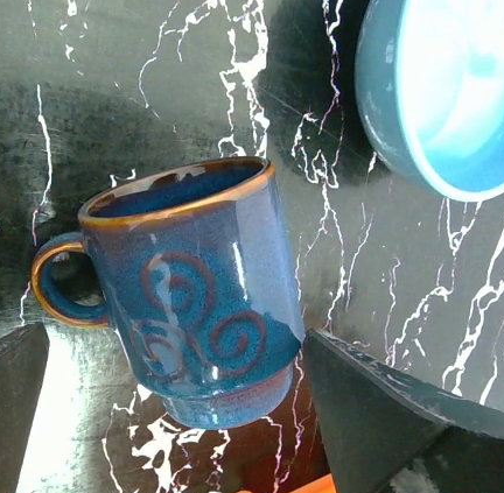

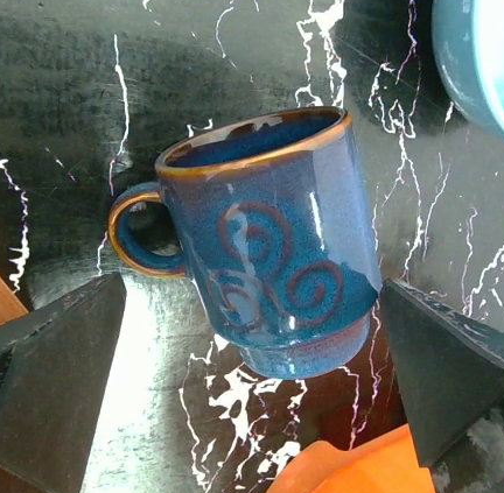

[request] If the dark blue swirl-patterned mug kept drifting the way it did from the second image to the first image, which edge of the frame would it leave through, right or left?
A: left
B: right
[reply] A
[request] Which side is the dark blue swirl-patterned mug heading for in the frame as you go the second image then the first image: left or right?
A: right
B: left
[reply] B
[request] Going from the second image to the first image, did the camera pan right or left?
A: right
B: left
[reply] A
